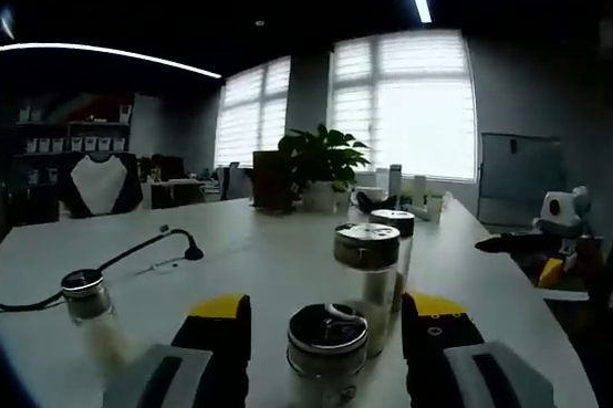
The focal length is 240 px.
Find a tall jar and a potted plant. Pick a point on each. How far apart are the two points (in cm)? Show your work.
Tall jar: pixel (366, 247), depth: about 16.7 cm
Potted plant: pixel (324, 157), depth: about 94.1 cm
Offset in the image plane: about 19.3 cm
Depth offset = 94.1 - 16.7 = 77.4 cm
Total distance = sqrt(offset in the image plane^2 + depth offset^2) = sqrt(19.3^2 + 77.4^2) = 79.8 cm
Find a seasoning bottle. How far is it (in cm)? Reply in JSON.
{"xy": [326, 334], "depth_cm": 10.2}
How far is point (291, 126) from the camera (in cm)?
292.4
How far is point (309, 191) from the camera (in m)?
0.945
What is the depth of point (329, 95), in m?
2.641
